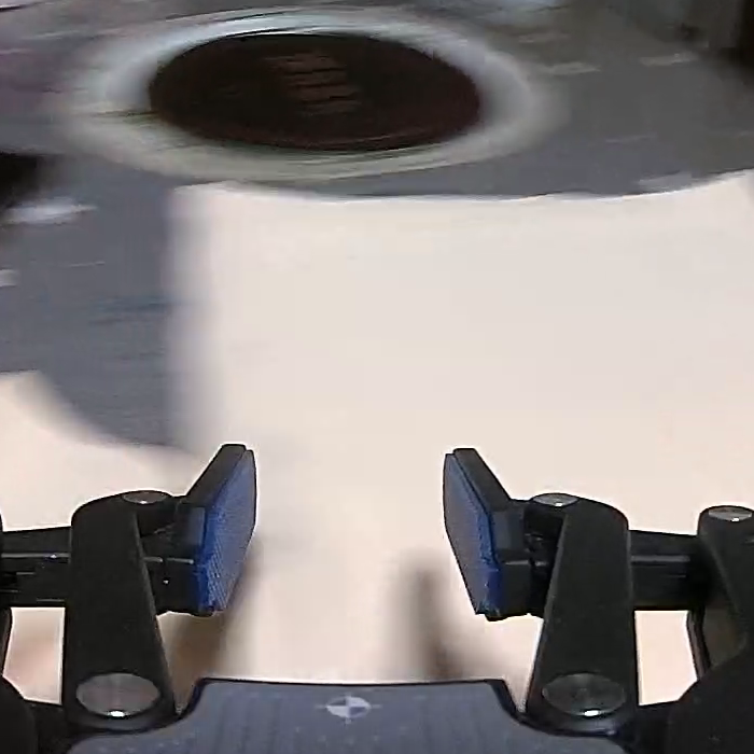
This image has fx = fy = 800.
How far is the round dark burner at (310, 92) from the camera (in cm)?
52.2
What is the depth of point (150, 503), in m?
0.10
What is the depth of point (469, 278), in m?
0.31
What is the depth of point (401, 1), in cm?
69.1
